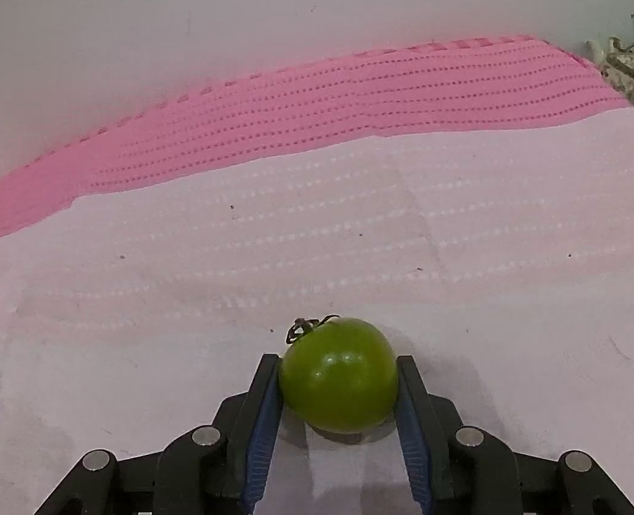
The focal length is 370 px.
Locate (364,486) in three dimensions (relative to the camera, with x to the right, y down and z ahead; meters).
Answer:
(0.014, 0.071, 0.101)

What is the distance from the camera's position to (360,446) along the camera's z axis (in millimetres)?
110

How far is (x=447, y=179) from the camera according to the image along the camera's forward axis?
0.633 feet

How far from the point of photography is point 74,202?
245 millimetres

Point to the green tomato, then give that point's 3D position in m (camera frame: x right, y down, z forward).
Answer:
(339, 375), at (0.006, 0.031, 0.096)

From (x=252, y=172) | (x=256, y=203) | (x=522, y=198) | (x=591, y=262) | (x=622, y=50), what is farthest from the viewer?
(x=622, y=50)

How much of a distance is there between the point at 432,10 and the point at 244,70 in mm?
198

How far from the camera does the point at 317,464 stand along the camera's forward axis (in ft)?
0.353

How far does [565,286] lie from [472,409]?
72mm

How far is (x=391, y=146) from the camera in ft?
0.730

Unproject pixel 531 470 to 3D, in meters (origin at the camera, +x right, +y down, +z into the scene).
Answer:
(0.049, 0.049, 0.066)

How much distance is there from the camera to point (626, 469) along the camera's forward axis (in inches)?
3.12

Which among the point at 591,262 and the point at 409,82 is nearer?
the point at 591,262

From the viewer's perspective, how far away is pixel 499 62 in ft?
0.901

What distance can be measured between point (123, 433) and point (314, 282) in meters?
0.103

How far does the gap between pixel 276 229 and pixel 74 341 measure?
119mm

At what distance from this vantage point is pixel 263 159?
0.772ft

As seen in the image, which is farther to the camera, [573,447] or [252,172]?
[252,172]
